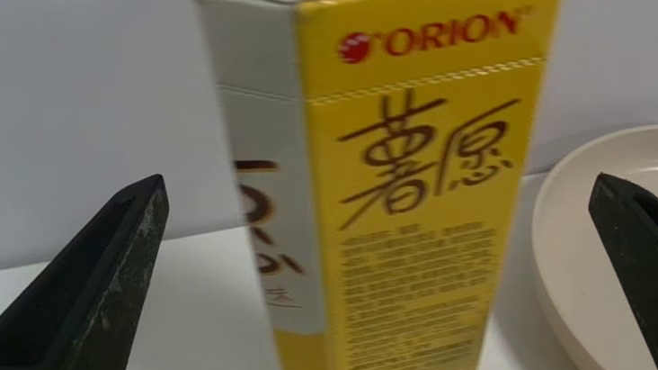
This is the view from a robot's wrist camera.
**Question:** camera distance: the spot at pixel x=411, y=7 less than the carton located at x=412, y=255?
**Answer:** yes

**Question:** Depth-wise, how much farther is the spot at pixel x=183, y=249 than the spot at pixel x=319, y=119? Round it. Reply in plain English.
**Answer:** It's 25 cm farther away.

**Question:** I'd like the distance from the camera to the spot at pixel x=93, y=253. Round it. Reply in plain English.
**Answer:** The spot at pixel x=93, y=253 sits about 9 cm away.

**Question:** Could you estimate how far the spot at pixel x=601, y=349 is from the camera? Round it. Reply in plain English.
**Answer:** The camera is 27 cm from the spot at pixel x=601, y=349.

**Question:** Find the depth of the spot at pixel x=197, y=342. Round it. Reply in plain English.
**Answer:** 29 cm from the camera.

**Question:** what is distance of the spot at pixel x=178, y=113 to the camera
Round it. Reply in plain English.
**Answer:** The depth is 29 cm.

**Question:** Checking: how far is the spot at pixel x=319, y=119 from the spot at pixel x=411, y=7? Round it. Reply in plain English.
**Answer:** Roughly 2 cm in a straight line.

